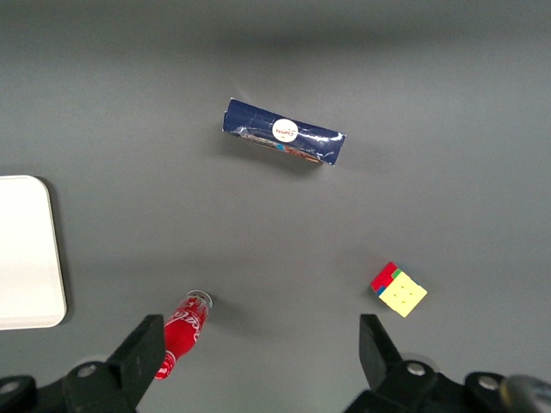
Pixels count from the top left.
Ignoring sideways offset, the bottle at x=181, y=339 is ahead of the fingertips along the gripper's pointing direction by 279 mm.
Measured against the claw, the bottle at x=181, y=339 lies left.
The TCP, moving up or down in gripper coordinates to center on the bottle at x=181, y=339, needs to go 166 mm down.
